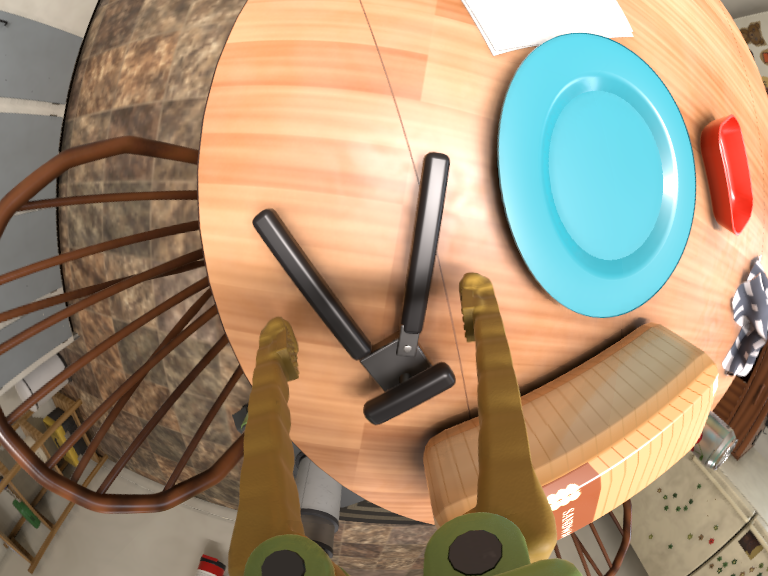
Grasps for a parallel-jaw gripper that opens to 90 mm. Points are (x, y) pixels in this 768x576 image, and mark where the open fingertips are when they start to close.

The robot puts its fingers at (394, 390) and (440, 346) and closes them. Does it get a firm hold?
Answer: No

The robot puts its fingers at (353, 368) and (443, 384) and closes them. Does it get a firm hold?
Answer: Yes

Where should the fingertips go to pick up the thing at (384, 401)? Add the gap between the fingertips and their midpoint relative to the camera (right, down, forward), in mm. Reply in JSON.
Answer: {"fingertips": [[361, 400], [452, 348]], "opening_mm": 80, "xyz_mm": [16, 65, 217]}

